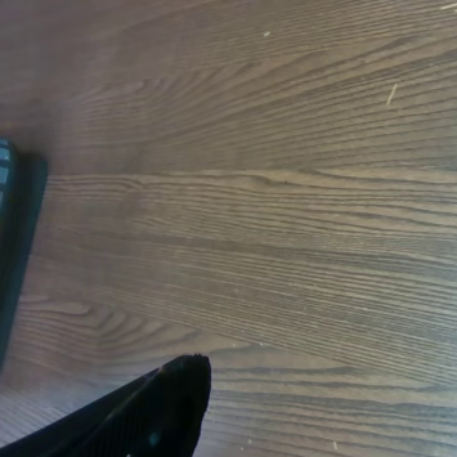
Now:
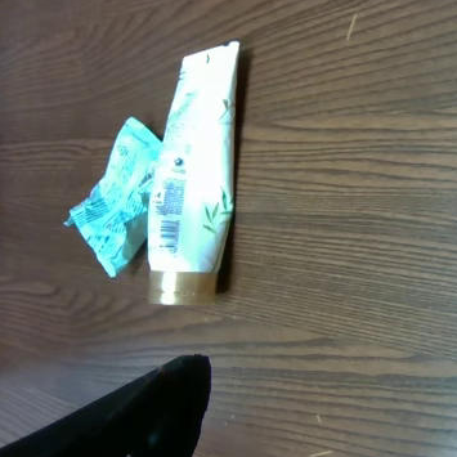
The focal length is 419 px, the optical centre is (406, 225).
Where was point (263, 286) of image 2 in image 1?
[292, 315]
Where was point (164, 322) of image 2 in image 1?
[192, 346]
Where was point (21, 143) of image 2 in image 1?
[77, 175]
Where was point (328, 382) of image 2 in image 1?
[348, 410]
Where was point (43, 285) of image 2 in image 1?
[77, 306]
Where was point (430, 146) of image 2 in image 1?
[455, 197]
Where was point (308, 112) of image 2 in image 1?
[347, 163]
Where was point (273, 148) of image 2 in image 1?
[313, 192]
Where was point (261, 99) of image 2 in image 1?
[306, 149]
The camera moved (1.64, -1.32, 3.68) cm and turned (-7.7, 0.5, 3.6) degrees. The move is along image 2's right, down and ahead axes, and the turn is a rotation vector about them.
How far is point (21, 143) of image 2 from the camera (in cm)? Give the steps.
In image 1: (77, 175)
Lens distortion: too large to triangulate
Depth ≈ 50.0 cm
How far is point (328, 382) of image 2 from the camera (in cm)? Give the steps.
In image 1: (348, 410)
Lens distortion: small
Without the rotation = (348, 410) rotated by (7.7, -0.5, -3.6) degrees = (357, 349)
Disparity in y = 349 - 382 = -33 px
Pixels from centre = 349 - 225 = 124 px
Depth = (focal length × move down - pixels from centre × move ahead) / disparity = (419 × (-1.32) - 124 × 3.68) / (-33) = (-553.08 - 456.32) / (-33) = -1009.4 / (-33) = 30.6 cm
